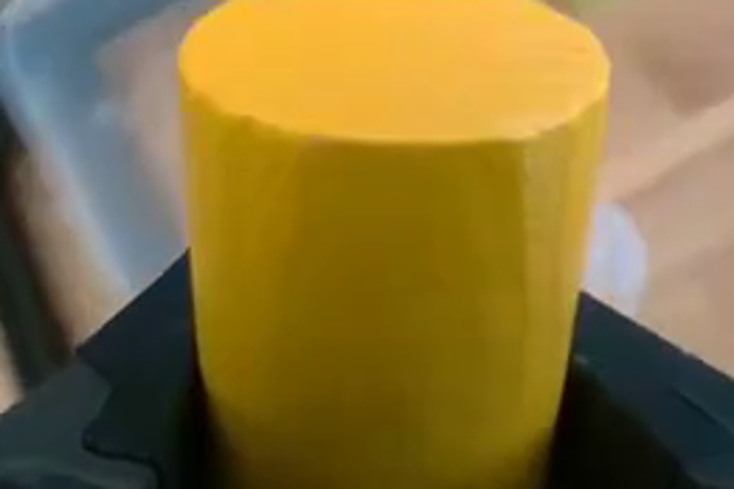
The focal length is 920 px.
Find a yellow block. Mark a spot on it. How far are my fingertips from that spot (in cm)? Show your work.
Where the fingertips would meet: at (345, 293), depth: about 11.0 cm
Yellow block: at (395, 94), depth: about 6.0 cm
Forward = object depth - fingertip depth = 6.0 - 11.0 = -5.0 cm
Right of the fingertips: about -0.1 cm
Down from the fingertips: about -2.2 cm
Total distance = sqrt(forward^2 + right^2 + down^2) = sqrt((-5.0)^2 + (-0.1)^2 + (-2.2)^2) = 5.5 cm
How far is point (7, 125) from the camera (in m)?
0.361
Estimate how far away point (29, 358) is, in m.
0.341
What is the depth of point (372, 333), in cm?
6.1
